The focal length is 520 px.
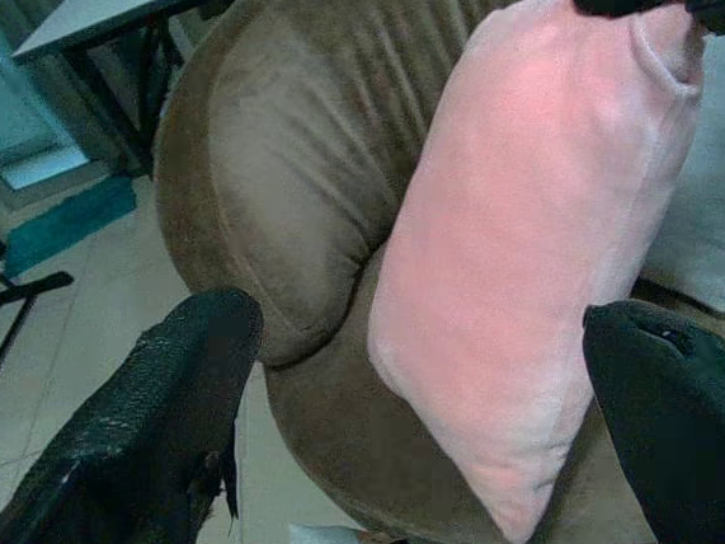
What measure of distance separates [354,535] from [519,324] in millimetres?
310

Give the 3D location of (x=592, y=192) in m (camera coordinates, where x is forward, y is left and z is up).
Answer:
(0.333, -0.150, 0.052)

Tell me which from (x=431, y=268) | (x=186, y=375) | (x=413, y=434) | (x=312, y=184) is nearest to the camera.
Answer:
(x=186, y=375)

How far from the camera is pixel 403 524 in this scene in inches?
20.07

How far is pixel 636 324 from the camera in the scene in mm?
85

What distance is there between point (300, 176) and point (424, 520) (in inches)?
15.79

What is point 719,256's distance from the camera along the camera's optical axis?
0.470m

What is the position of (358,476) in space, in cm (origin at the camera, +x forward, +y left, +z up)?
(54.1, 0.3, -21.3)

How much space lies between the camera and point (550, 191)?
1.139 ft

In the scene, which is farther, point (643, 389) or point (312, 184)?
point (312, 184)

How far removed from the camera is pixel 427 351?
0.446 meters

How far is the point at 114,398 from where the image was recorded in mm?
64

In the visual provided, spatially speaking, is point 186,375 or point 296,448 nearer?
point 186,375

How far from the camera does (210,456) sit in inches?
2.98

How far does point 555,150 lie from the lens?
0.340 meters

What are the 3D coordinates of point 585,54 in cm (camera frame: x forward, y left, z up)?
(32.2, -14.1, 13.7)

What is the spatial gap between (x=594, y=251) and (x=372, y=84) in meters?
0.426

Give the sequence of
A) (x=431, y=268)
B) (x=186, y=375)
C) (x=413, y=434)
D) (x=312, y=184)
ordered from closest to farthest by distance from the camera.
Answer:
(x=186, y=375)
(x=431, y=268)
(x=413, y=434)
(x=312, y=184)

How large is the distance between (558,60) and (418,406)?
29.8 cm

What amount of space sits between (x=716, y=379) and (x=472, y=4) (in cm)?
70.4

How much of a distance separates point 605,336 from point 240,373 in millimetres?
65

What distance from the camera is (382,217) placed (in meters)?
0.747
